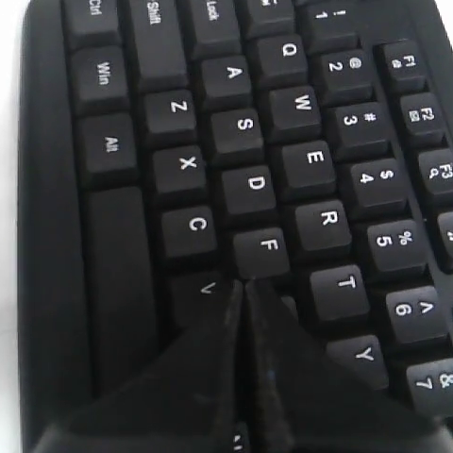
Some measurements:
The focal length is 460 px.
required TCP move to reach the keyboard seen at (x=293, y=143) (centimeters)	2 to the right / 4 up / 4 forward
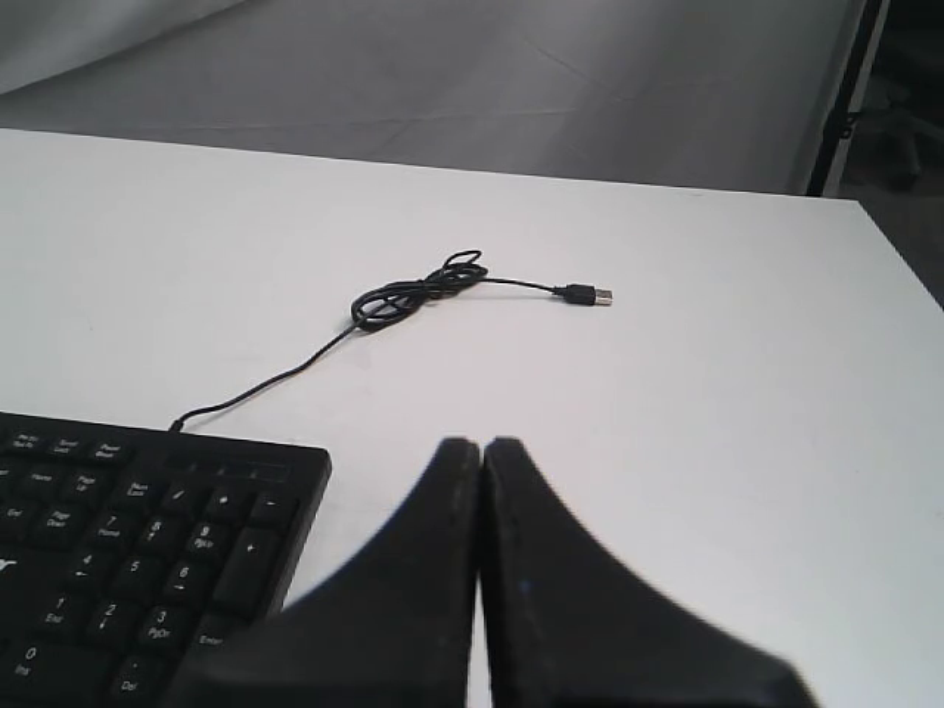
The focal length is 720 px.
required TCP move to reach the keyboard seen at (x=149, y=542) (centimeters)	13 to the left / 11 down / 14 forward
